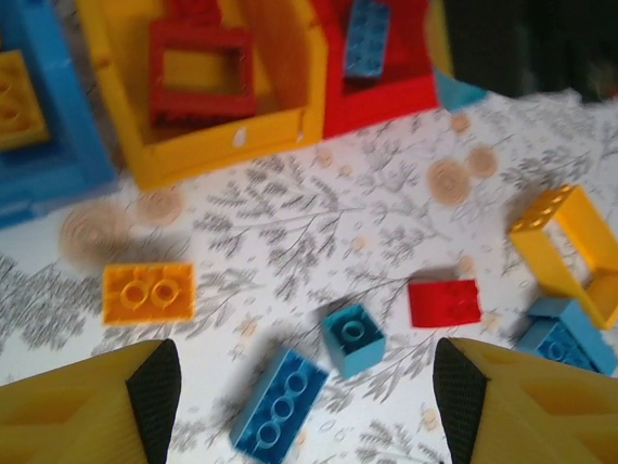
**Question:** Scanning the camera image from right to left, does the yellow open-frame lego at column 568, row 206 show up earlier than the gripper?
**Answer:** yes

**Question:** To set a block down between the yellow open-frame lego at column 568, row 206 and the blue lego at column 274, row 414 in the image, which side of the yellow open-frame lego at column 568, row 206 should it go on, left or right?
**Answer:** left

**Question:** To move the blue lego at column 274, row 414 onto the spot of the small blue brick at column 371, row 16 by the shortest path, which way does it go in the image, right or left?
**Answer:** right

